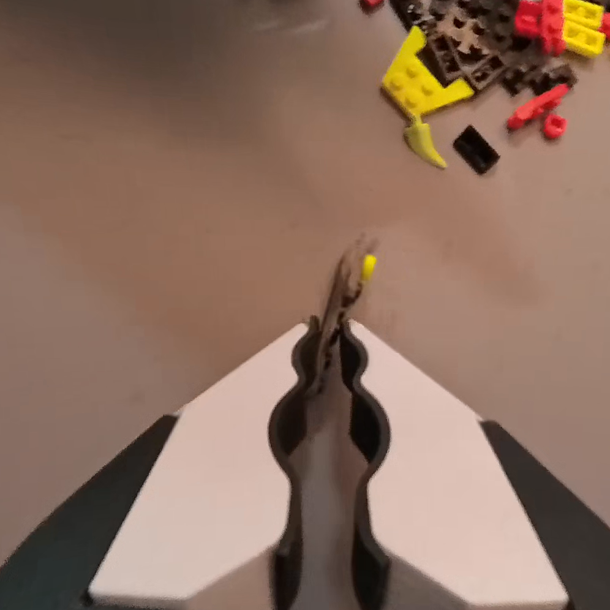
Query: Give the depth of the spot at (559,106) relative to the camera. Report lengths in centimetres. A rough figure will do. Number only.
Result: 19
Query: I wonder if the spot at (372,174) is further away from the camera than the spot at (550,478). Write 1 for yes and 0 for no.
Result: 1
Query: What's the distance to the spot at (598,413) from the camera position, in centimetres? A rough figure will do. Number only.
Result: 17
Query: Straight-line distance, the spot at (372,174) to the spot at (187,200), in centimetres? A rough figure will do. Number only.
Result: 6
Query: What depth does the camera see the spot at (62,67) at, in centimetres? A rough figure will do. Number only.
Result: 17
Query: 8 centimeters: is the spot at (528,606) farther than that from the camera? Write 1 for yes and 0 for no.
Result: 0
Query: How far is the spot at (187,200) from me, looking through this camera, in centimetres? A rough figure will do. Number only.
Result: 17
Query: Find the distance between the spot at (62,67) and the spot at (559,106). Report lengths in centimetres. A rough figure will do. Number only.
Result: 17
